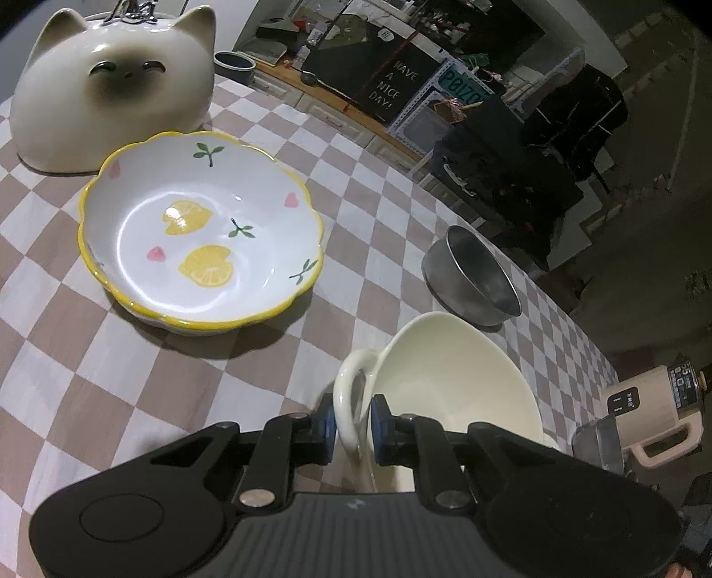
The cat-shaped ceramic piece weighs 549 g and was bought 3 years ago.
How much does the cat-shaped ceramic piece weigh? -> The cat-shaped ceramic piece weighs 549 g.
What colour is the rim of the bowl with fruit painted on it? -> Yellow
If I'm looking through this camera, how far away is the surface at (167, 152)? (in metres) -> About 0.173 m.
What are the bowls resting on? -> They are on a table covered with a checked cloth.
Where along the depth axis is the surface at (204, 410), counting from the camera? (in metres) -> About 0.161 m.
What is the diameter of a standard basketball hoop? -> 18 inches (about 46 cm)
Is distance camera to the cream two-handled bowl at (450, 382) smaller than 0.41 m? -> Yep.
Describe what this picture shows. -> A black gripper reaches toward a cream bowl on a table that also holds a lemon-patterned bowl, a metal cup and a cat-shaped ceramic piece, with a cluttered room behind.
